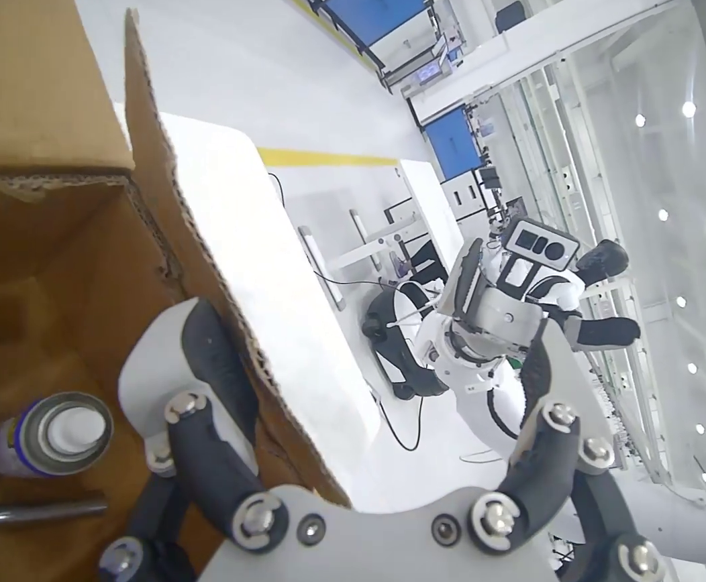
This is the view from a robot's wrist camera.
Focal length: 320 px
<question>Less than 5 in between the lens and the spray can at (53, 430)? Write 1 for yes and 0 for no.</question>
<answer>0</answer>
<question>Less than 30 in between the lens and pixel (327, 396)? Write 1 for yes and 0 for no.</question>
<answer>1</answer>
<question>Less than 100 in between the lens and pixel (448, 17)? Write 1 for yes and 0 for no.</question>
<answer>0</answer>
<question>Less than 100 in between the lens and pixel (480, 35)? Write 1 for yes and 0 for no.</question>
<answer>0</answer>
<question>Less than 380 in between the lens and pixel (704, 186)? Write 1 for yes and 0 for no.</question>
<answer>1</answer>
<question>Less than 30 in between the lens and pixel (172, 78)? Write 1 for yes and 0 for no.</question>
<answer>0</answer>
